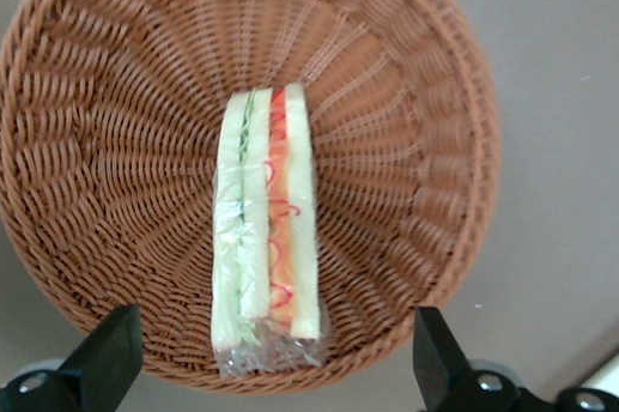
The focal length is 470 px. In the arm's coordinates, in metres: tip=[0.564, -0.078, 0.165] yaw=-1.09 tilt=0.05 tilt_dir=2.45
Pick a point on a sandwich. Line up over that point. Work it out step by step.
Sandwich: pixel (265, 237)
Where the gripper would land: (295, 249)
Error right in the picture ≈ -0.016 m
Error up in the picture ≈ 0.005 m
Picture right, in the arm's axes = (cos(yaw), sin(yaw)) = (cos(-1.09), sin(-1.09)) = (0.462, -0.887)
Picture up, in the arm's axes = (-sin(yaw), cos(yaw)) = (0.887, 0.462)
Move = error right × picture right + error up × picture up = -0.016 × (0.462, -0.887) + 0.005 × (0.887, 0.462) = (-0.003, 0.017) m
Target = tip + move = (0.564, -0.078) + (-0.003, 0.017) = (0.561, -0.061) m
Length of the move = √((-0.003)² + 0.017²) = 0.017 m
Lined up before the move (within 0.02 m)? 0.017 < 0.02, so yes
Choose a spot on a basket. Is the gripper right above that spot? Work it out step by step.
Basket: pixel (61, 85)
Where the gripper would land: (295, 249)
Error right in the picture ≈ -0.146 m
Error up in the picture ≈ 0.079 m
Picture right, in the arm's axes = (cos(yaw), sin(yaw)) = (cos(-1.09), sin(-1.09)) = (0.462, -0.887)
Picture up, in the arm's axes = (-sin(yaw), cos(yaw)) = (0.887, 0.462)
Move = error right × picture right + error up × picture up = -0.146 × (0.462, -0.887) + 0.079 × (0.887, 0.462) = (0.003, 0.166) m
Target = tip + move = (0.564, -0.078) + (0.003, 0.166) = (0.567, 0.088) m
Length of the move = √(0.003² + 0.166²) = 0.166 m
Lined up (within 0.02 m)? 0.166 ≥ 0.02, so no
